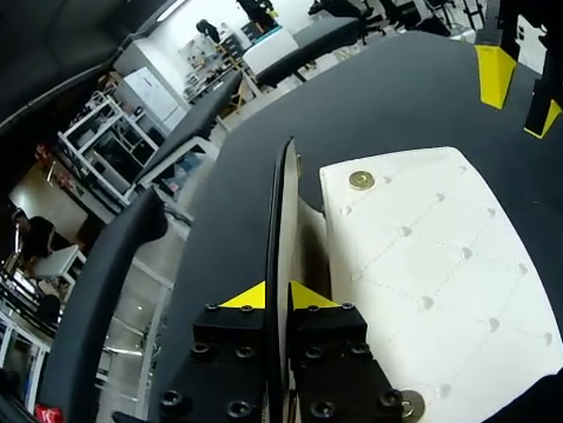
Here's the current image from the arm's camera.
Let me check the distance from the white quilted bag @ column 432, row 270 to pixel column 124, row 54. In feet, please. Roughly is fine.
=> around 21 feet
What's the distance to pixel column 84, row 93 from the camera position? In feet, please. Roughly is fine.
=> around 11 feet
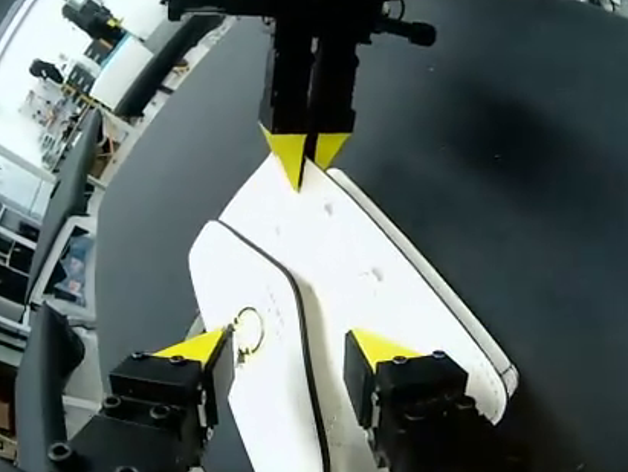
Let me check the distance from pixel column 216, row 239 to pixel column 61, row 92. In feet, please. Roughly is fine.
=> around 18 feet
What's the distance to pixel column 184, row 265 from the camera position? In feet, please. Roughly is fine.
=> around 1 foot
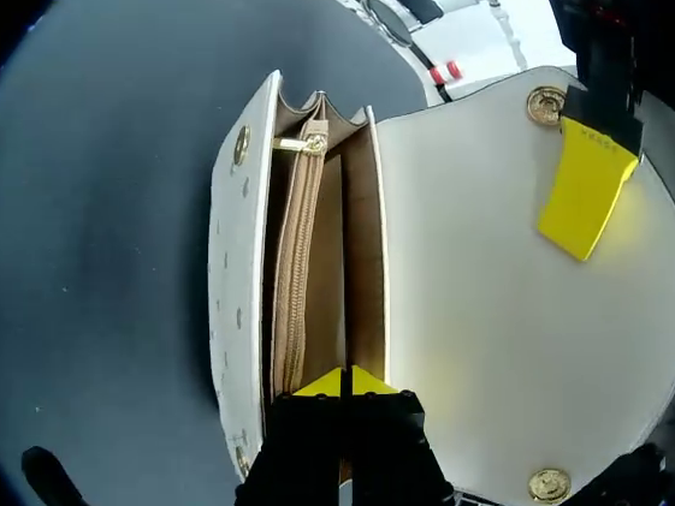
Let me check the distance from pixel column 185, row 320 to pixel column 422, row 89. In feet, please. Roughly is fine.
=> around 2 feet
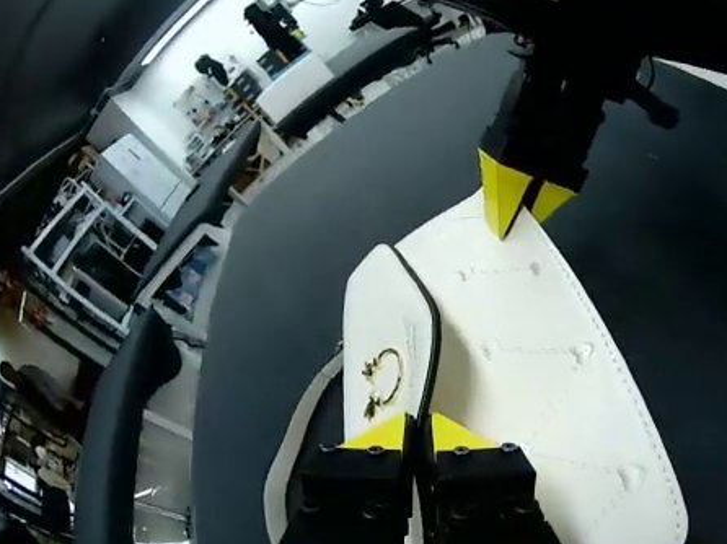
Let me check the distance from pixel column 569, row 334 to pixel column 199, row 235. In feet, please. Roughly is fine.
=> around 5 feet
